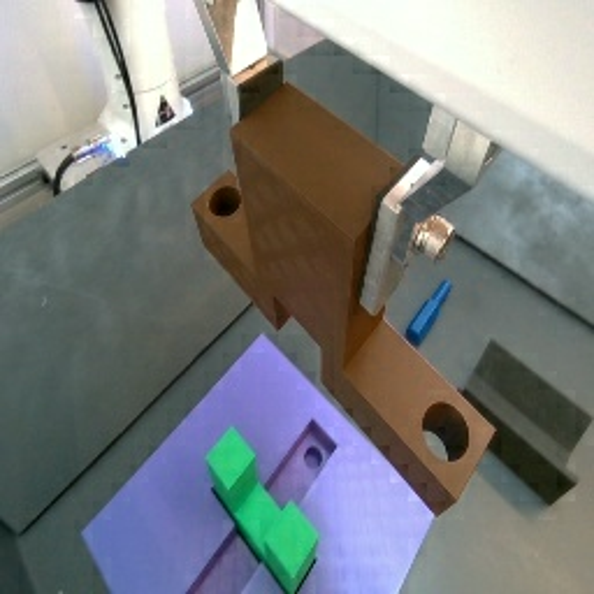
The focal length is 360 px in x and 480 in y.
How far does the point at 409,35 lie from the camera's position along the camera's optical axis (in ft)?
0.226

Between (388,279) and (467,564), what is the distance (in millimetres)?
337

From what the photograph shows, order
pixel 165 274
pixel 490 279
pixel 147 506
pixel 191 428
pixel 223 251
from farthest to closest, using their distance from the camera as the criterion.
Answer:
1. pixel 490 279
2. pixel 165 274
3. pixel 191 428
4. pixel 147 506
5. pixel 223 251

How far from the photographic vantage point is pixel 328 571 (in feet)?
1.019

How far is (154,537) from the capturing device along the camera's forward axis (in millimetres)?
322

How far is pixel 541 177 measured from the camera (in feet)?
1.781

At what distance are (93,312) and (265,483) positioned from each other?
0.788 ft

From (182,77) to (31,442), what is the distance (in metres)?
0.744

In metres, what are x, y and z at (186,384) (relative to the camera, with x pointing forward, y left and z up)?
(0.463, 0.132, -0.081)

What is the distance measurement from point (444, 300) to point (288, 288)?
0.406 m

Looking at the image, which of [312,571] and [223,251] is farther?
[312,571]

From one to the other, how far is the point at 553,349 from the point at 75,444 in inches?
24.01

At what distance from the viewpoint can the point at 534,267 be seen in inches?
21.45

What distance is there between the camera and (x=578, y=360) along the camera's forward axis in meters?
0.485

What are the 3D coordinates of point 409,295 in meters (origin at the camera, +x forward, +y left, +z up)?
(0.541, -0.178, 0.004)

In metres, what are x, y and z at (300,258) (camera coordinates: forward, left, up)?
(0.154, -0.004, 0.013)

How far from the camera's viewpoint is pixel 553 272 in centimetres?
53.3

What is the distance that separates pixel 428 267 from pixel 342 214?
48.7cm

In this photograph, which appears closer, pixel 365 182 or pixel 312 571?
pixel 365 182

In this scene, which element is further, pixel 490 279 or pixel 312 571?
pixel 490 279

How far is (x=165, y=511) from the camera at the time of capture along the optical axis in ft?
1.094

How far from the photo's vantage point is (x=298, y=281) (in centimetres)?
16.8

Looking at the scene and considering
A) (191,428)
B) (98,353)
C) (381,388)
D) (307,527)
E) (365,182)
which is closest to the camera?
(365,182)
